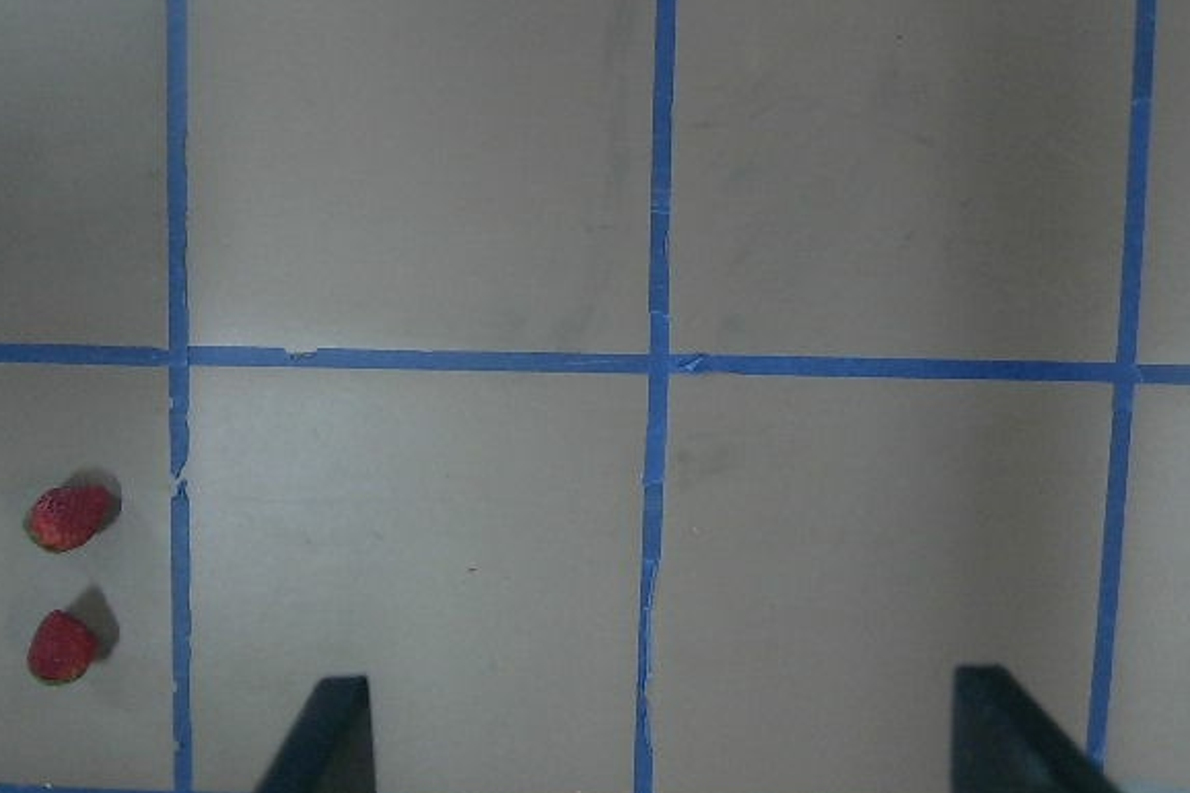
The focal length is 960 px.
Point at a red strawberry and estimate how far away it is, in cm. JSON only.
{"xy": [60, 653], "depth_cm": 46.8}
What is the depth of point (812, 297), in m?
0.475
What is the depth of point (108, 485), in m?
0.487
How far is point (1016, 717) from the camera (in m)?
0.127
